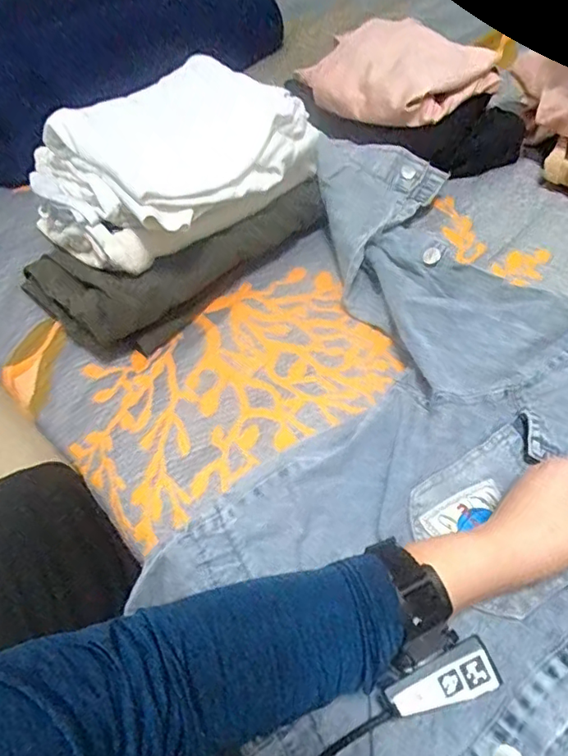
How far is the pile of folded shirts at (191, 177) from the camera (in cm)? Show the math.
Opposite edges: (38, 228), (292, 95)
Actual size ≈ 28.3 cm
Size in pixels = √((292 − 38)² + (228 − 95)²) = 287 px
Focal length ≈ 540 px
Depth = focal length × actual size ÷ size in pixels = 540 × 28.3 ÷ 287 = 53.2 cm
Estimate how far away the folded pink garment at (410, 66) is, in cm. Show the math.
Opposite edges: (295, 71), (498, 71)
Actual size ≈ 24.0 cm
Size in pixels = 498 − 295 = 203 px
Depth = focal length × actual size ÷ size in pixels = 540 × 24.0 ÷ 203 = 63.8 cm
